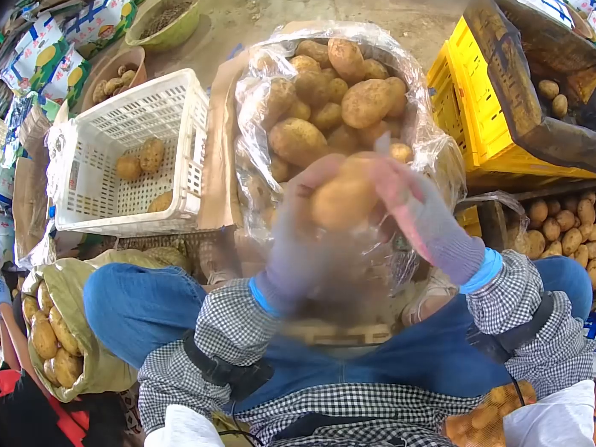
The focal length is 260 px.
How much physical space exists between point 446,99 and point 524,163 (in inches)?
12.13

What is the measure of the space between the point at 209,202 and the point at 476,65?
0.711 m

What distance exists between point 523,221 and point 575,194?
0.450 meters

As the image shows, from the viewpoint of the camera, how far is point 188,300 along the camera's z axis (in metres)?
0.349

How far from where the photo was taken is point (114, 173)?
2.807 feet

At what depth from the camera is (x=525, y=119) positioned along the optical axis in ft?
0.943

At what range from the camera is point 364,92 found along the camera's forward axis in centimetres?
45.2

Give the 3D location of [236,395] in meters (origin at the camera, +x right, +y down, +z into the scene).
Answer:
(-0.094, 0.226, 0.288)

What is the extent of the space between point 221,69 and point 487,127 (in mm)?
671

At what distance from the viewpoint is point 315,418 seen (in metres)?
0.311

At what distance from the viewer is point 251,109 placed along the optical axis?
1.449 feet

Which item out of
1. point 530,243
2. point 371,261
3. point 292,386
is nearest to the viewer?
point 292,386

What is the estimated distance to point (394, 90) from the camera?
0.475m

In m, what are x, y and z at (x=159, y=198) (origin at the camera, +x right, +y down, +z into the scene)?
(-0.457, -0.074, 0.763)

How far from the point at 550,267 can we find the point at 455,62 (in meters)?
0.577

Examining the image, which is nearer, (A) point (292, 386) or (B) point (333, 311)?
(A) point (292, 386)

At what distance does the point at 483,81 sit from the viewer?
42.0cm

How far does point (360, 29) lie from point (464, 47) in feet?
1.058

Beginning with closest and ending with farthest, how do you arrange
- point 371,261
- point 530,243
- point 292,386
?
point 292,386, point 371,261, point 530,243

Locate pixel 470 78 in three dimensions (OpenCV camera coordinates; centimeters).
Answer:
(41.0, -36.5, 47.0)

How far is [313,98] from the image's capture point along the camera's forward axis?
0.474m

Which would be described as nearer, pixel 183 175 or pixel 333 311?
pixel 183 175

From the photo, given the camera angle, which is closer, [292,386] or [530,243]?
[292,386]
